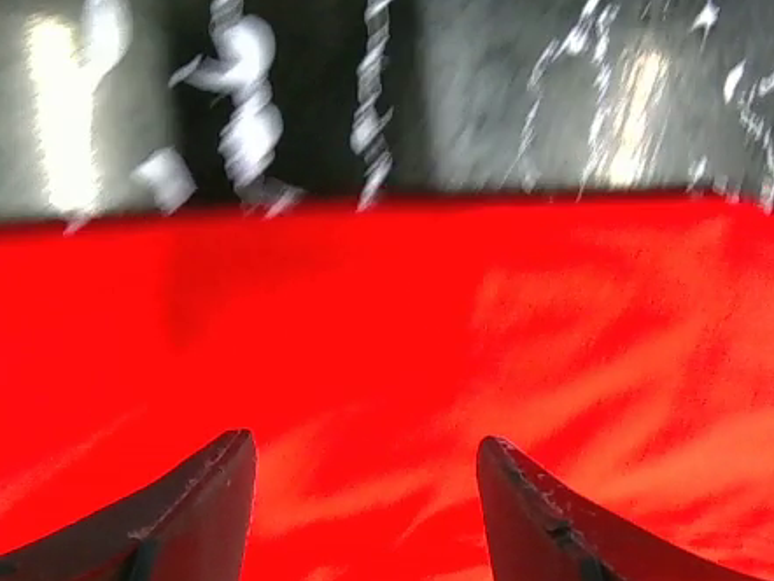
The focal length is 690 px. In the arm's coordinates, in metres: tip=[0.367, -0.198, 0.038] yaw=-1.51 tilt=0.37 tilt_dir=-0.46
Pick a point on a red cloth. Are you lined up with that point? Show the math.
Red cloth: pixel (715, 364)
Going straight down, the gripper lands at: (348, 394)
Error right in the image ≈ 0.098 m
Error up in the image ≈ 0.001 m
Image right, in the arm's axes = (cos(yaw), sin(yaw)) = (cos(-1.51), sin(-1.51)) = (0.061, -0.998)
Image up, in the arm's axes = (-sin(yaw), cos(yaw)) = (0.998, 0.061)
Move = error right * image right + error up * image up = 0.098 * (0.061, -0.998) + 0.001 * (0.998, 0.061) = (0.007, -0.098) m
Goal = tip + move = (0.367, -0.198) + (0.007, -0.098) = (0.374, -0.296) m
Length of the move = sqrt(0.007^2 + (-0.098)^2) = 0.098 m
Lined up (within 0.02 m)? 0.098 >= 0.02, so no
